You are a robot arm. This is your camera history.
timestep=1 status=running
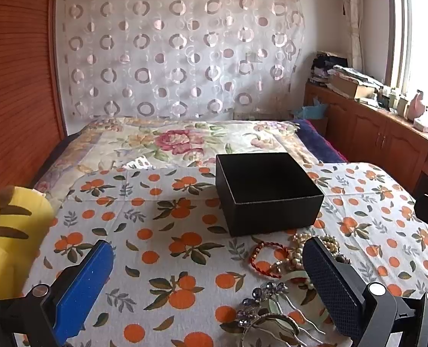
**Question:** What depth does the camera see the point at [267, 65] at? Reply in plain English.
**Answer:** Approximately 2.00 m.

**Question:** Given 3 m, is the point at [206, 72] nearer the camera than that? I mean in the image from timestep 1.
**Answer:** Yep.

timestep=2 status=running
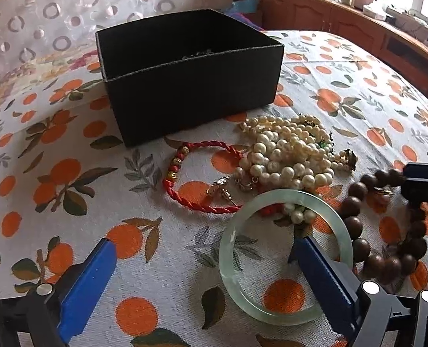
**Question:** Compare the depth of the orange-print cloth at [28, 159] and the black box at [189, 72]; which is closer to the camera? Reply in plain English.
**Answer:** That would be the black box.

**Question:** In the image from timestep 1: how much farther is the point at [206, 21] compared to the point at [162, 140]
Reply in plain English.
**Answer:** by 0.51 m

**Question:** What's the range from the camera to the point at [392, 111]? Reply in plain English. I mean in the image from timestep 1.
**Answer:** Estimated at 1.37 m.

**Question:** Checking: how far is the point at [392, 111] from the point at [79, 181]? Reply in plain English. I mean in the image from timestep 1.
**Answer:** Around 1.95 m, point to point.

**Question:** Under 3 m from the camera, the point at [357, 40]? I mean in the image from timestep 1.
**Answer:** Yep.

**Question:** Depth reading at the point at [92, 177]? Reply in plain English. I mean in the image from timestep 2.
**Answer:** Roughly 0.14 m.

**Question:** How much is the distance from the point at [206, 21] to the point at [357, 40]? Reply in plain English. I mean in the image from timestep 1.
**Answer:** The distance is about 1.40 m.

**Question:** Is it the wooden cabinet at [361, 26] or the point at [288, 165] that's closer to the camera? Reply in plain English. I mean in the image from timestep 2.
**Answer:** It's the point at [288, 165].

